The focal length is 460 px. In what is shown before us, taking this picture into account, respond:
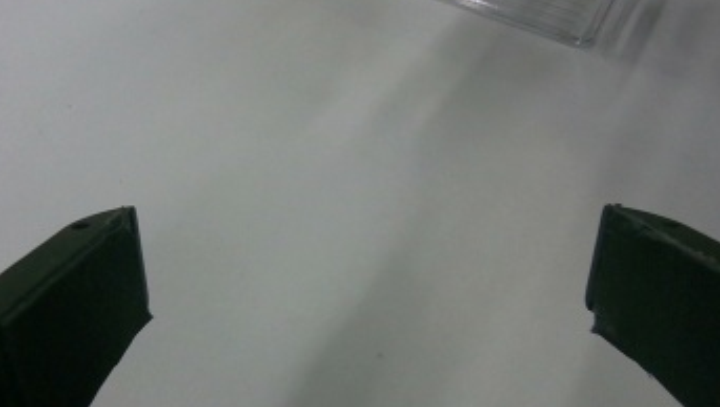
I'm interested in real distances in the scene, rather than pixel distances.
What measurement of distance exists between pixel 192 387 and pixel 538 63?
9.36 inches

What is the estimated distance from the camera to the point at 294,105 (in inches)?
9.31

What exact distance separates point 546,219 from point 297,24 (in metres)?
0.182

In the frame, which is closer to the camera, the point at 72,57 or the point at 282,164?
the point at 282,164

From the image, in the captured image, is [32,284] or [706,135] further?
[706,135]

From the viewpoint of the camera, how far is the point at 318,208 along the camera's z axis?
7.93 inches

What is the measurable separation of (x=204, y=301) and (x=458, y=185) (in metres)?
0.121

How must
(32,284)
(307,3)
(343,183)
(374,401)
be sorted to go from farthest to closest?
(307,3)
(343,183)
(374,401)
(32,284)

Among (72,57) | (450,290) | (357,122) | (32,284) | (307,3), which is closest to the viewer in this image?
(32,284)

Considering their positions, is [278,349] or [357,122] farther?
[357,122]

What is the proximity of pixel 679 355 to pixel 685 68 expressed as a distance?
0.246m

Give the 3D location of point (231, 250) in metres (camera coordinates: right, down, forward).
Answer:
(-0.054, 0.020, 0.188)

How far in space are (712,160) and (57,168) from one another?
1.023 feet

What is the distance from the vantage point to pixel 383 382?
0.163m

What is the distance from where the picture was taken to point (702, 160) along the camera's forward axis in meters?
0.226

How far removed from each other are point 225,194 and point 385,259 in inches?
3.06

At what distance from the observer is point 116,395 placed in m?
0.155

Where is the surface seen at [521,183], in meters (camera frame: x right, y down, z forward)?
(0.074, -0.009, 0.214)

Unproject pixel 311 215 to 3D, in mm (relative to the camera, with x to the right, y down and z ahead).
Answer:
(-22, 5, 200)

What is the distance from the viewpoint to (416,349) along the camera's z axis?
0.558ft

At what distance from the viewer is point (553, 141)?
23.0 cm

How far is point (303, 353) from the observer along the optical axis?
16.7cm

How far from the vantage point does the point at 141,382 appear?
0.518 feet
